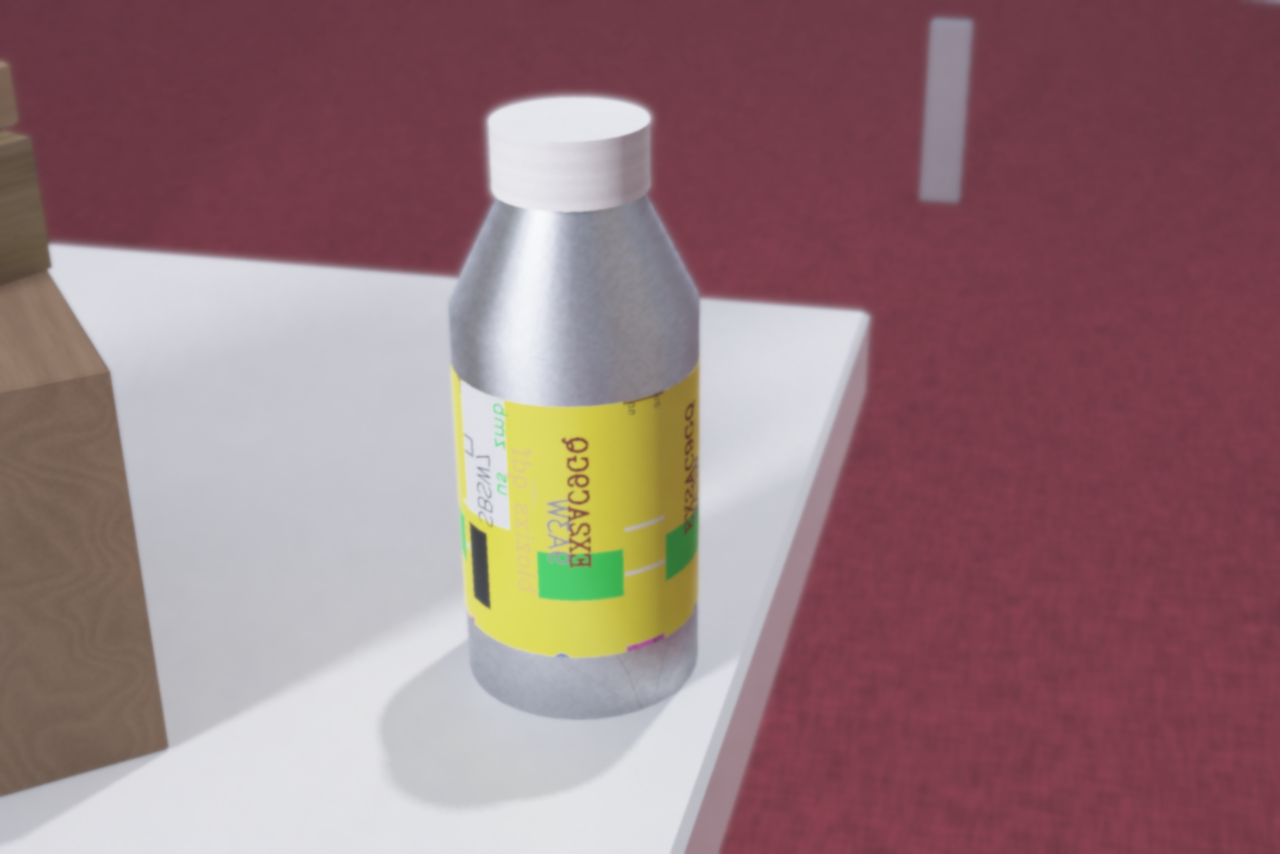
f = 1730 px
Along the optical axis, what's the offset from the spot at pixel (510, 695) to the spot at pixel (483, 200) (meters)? 2.728 m more distance.
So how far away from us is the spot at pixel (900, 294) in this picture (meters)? About 2.651 m.
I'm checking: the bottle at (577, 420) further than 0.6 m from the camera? No
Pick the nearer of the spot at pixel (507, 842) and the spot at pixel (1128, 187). Closer: the spot at pixel (507, 842)
